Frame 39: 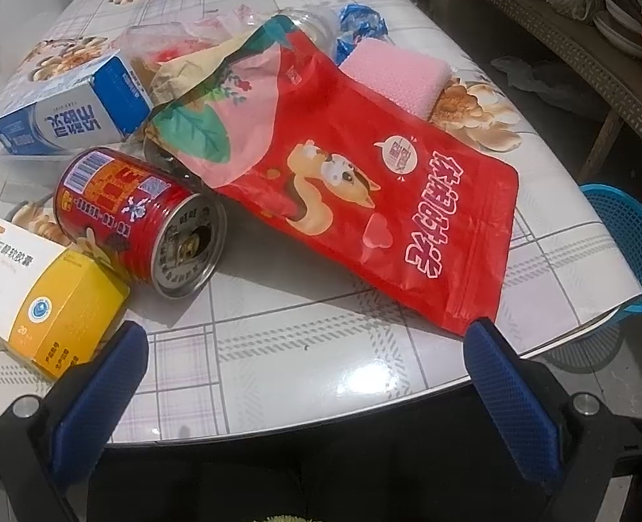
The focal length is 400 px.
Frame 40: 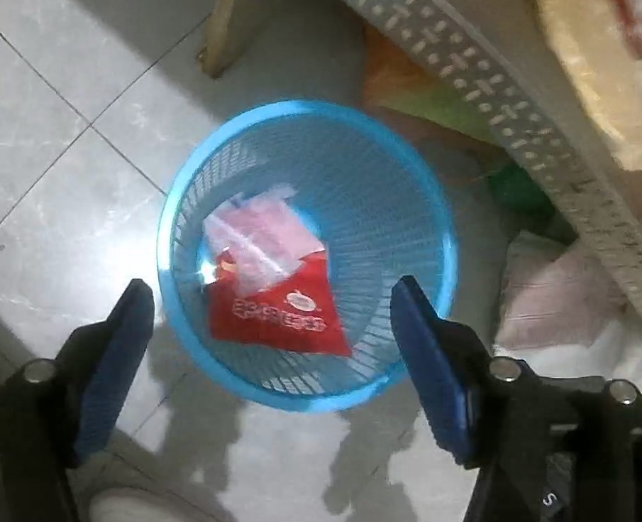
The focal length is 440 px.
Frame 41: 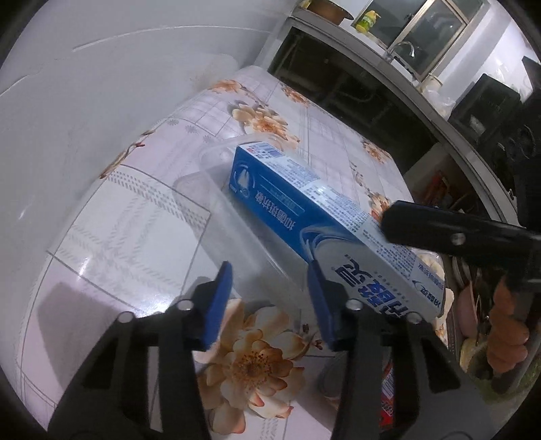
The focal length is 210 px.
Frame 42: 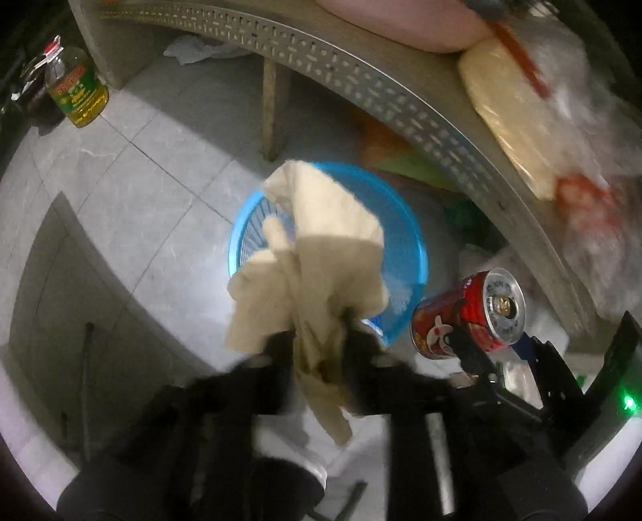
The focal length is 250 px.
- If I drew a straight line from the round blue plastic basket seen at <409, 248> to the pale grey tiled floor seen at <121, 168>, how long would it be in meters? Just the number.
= 0.665
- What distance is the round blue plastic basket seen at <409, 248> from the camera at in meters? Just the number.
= 0.326
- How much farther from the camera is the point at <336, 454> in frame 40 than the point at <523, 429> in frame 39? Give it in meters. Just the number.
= 0.486
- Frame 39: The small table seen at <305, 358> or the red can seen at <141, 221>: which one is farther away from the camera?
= small table
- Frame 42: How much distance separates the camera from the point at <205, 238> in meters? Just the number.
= 0.462
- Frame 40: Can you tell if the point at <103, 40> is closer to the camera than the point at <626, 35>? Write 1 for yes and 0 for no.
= 0
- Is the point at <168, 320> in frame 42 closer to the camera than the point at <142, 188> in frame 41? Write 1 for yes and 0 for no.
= 0
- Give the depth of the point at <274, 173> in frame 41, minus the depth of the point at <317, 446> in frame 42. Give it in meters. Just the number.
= -0.294
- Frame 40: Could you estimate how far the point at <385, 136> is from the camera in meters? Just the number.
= 0.364
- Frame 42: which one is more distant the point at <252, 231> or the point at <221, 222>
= point at <221, 222>
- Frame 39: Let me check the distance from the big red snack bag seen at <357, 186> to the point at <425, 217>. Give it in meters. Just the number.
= 0.044
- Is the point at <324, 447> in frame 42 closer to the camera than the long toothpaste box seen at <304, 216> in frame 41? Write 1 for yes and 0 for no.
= 0
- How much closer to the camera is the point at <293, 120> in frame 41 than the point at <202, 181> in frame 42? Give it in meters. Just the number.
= 0.097
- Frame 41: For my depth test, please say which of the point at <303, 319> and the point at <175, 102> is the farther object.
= point at <175, 102>
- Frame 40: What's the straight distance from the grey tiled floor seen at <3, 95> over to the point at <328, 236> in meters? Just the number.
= 0.474
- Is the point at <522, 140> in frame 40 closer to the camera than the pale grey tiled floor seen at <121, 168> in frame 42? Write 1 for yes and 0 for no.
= 1
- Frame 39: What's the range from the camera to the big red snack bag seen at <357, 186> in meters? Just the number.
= 0.214
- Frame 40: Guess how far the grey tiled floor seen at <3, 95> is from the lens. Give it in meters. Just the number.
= 0.434
